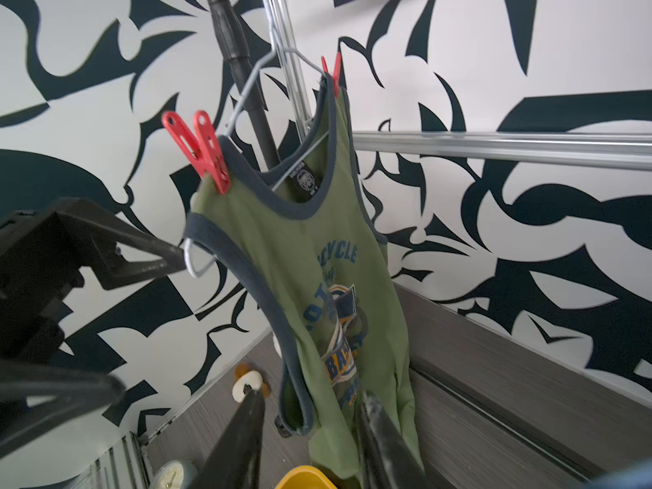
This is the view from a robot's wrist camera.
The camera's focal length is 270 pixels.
Give me the depth of point (x=578, y=196). (Unit: meters) 0.420 m
Please tell me whether point (x=548, y=465) or point (x=408, y=183) is farther from the camera. point (x=408, y=183)
Calculate the distance from point (x=521, y=43) to point (x=536, y=205). (Unit: meters) 0.229 m
How far does point (x=536, y=205) lie from the point of view of this shot? (Unit: meters) 0.466 m
i need the depth for point (x=619, y=236)
(Unit: meters) 0.410 m
